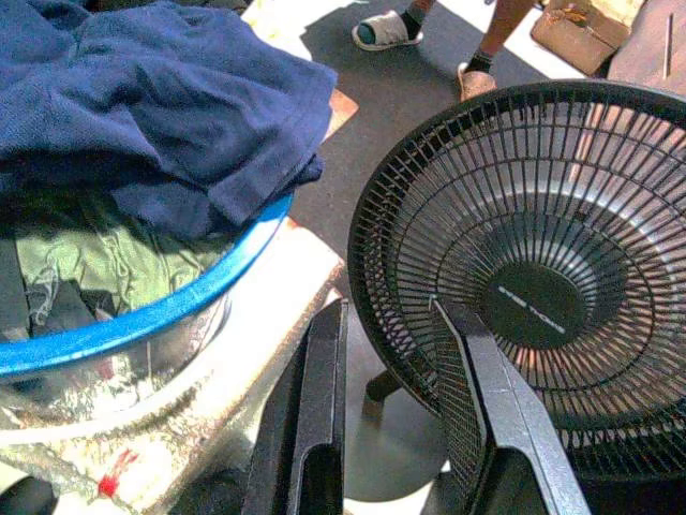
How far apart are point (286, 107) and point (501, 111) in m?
0.150

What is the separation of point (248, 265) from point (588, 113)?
23.2 centimetres

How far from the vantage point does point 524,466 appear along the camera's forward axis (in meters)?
0.066

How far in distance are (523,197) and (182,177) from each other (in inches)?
9.39

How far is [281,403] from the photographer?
0.251 feet

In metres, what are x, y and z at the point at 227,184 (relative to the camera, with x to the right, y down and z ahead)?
(-0.065, -0.039, 0.247)

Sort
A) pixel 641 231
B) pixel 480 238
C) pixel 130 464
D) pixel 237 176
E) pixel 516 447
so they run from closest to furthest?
1. pixel 516 447
2. pixel 237 176
3. pixel 641 231
4. pixel 480 238
5. pixel 130 464

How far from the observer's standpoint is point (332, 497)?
7.2 centimetres

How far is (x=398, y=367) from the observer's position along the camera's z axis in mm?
450

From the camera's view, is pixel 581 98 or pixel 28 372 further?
pixel 581 98

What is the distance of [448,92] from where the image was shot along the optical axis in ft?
4.107

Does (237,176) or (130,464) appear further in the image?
(130,464)

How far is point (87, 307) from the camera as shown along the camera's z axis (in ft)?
0.860

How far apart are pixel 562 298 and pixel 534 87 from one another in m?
0.161

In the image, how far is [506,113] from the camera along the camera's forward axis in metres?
0.300

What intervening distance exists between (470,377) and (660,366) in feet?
1.116

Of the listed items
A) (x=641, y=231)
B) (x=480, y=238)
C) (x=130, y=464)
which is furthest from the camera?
(x=130, y=464)

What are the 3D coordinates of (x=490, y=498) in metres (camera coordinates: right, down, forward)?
(0.024, 0.040, 0.071)

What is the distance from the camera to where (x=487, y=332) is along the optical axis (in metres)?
0.090

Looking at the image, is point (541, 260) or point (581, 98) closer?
point (581, 98)

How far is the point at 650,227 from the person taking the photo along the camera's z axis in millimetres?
291

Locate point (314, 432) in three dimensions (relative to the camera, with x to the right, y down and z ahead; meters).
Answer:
(-0.004, 0.029, 0.069)

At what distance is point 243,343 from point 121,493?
0.183m
